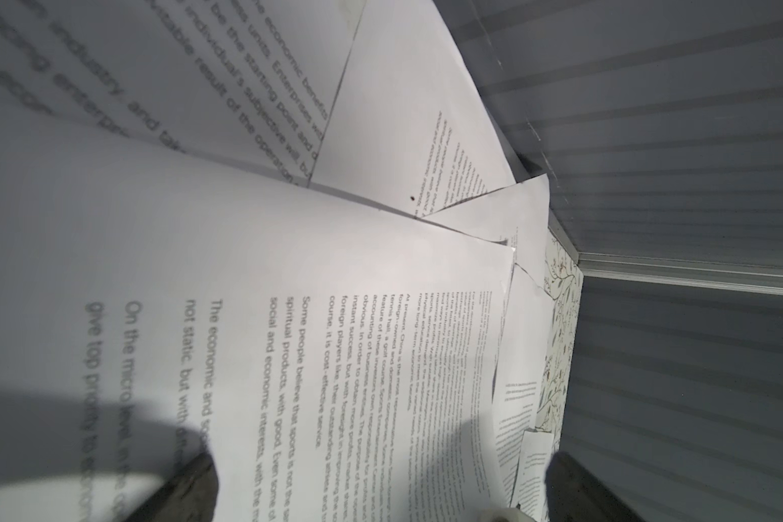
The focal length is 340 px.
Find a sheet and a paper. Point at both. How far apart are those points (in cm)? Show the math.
Sheet: at (518, 387), depth ≈ 35.3 cm
Paper: at (140, 303), depth ≈ 7.7 cm
Difference across the image ≈ 22.3 cm
Depth difference = 35.3 - 7.7 = 27.6 cm
Distance = √(difference across the image² + depth difference²) = √(22.3² + 27.6²) = 35.5 cm
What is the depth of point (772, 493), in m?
0.537
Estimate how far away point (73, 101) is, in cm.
6.5
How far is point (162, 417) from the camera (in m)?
0.084
